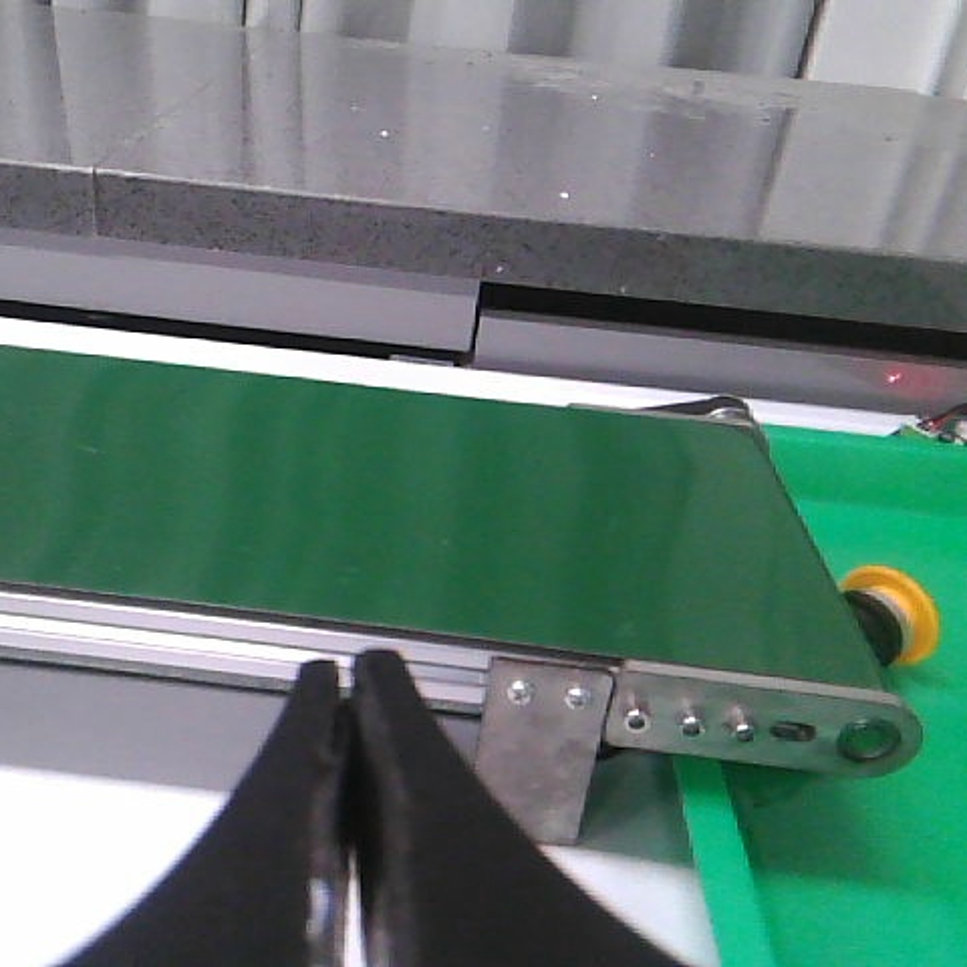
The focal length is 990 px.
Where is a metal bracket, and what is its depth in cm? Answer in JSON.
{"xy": [542, 736], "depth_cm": 28.2}
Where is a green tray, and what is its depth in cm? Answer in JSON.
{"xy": [835, 869], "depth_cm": 29.8}
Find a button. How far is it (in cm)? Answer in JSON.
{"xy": [889, 615], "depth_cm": 35.8}
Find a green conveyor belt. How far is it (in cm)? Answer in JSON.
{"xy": [212, 474], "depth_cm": 33.6}
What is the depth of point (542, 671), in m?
0.271
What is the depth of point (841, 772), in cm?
27.4
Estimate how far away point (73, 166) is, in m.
0.543
